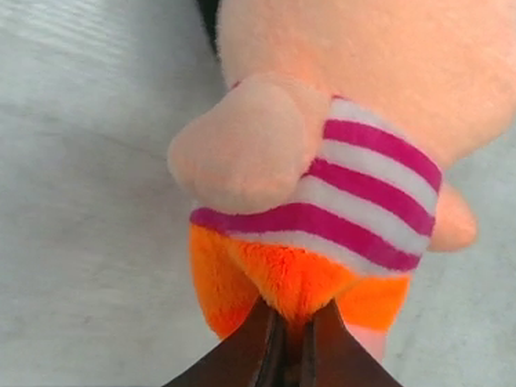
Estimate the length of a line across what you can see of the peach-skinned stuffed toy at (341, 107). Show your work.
True span ~ 6.6 cm
Endpoints: (224, 71), (475, 149)
Apparent span = sqrt((475 - 224)**2 + (149 - 71)**2) = 263 px
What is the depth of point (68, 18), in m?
0.20
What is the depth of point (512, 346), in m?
0.36
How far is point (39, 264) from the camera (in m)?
0.22
